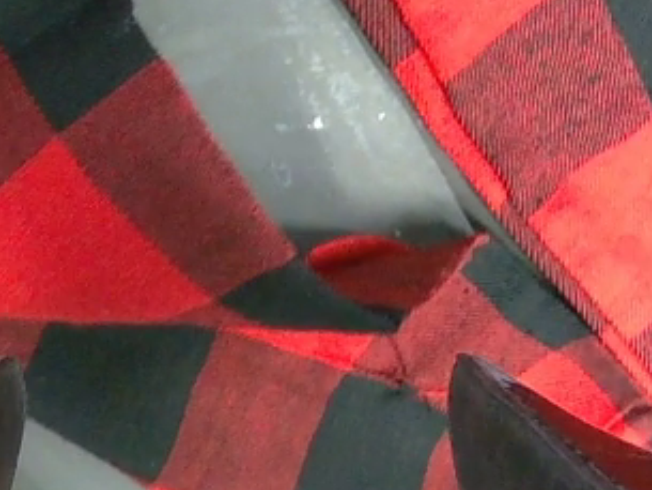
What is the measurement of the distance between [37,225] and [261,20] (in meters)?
0.06

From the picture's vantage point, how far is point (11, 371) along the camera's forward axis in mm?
137

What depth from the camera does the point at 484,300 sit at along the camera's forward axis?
0.20 m

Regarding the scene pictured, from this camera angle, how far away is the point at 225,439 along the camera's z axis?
7.53 inches

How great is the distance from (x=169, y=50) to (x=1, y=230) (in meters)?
0.05

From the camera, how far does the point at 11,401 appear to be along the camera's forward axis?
0.447 feet

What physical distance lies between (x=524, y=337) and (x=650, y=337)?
3.0 cm

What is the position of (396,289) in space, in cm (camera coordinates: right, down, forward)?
(1.4, 0.9, 17.3)

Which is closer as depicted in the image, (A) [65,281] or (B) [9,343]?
(A) [65,281]

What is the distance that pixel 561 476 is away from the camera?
0.324ft

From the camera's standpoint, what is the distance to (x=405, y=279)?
0.582 feet

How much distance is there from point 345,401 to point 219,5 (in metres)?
0.10

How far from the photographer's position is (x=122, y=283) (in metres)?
0.13

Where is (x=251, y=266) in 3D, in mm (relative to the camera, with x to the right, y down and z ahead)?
(-12, 3, 133)

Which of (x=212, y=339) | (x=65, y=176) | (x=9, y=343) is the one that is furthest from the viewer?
(x=212, y=339)

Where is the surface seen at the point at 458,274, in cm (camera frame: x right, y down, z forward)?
(3.0, 0.7, 19.5)

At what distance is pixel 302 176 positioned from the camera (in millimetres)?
179

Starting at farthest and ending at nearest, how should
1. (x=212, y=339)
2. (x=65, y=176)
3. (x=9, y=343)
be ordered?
1. (x=212, y=339)
2. (x=9, y=343)
3. (x=65, y=176)

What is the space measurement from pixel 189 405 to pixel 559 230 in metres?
0.09

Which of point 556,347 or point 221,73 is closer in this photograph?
point 221,73

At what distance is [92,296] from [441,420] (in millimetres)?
114

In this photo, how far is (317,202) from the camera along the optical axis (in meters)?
0.18

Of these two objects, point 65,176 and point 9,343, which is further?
point 9,343
